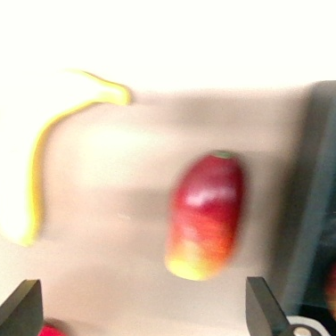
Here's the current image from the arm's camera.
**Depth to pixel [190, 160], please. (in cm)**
Its depth is about 32.1 cm.

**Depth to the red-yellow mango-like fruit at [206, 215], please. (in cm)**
27.6 cm.

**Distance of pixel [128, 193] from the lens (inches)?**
That's 13.3 in.

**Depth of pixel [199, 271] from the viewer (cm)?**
30.1 cm or so.

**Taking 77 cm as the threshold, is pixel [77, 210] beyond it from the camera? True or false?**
false

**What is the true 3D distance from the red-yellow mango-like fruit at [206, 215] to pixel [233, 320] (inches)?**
I get 6.4 in.

